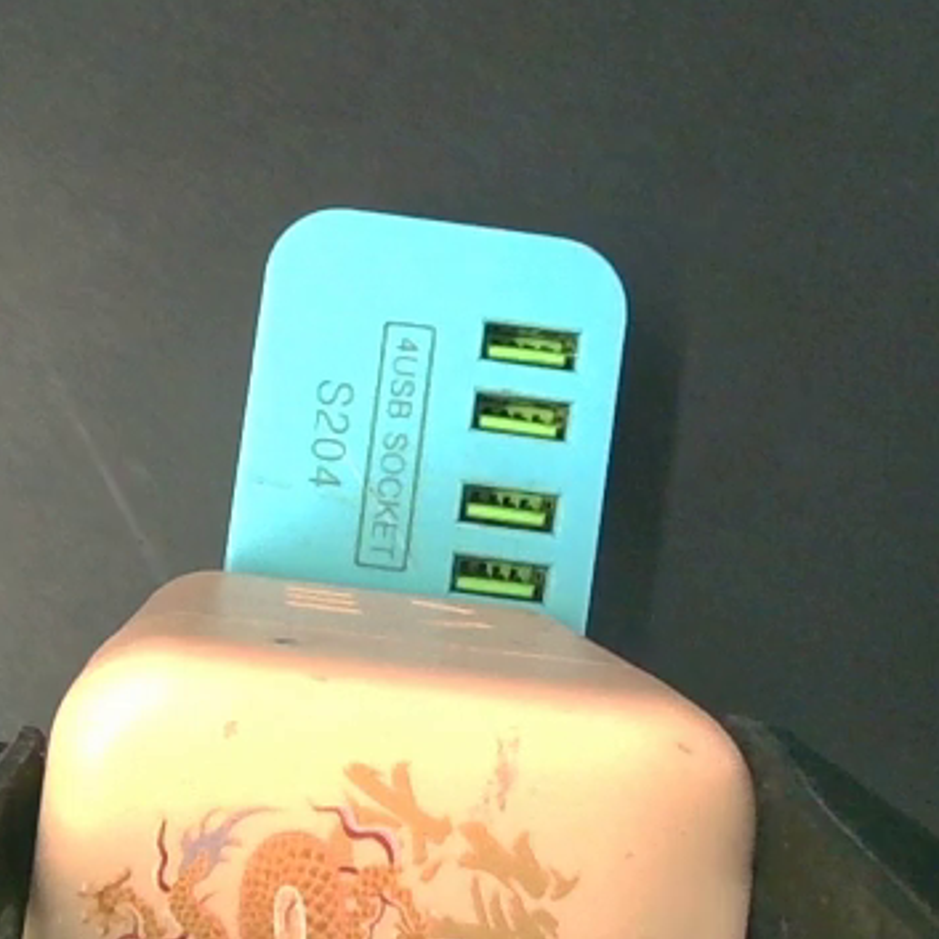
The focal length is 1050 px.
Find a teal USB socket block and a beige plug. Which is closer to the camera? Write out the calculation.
Teal USB socket block: at (426, 424), depth: about 13.9 cm
Beige plug: at (400, 849), depth: about 7.7 cm
Depths: 7.7 < 13.9
Answer: beige plug
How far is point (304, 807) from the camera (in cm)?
7.7
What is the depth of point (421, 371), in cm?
13.9
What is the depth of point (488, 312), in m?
0.139
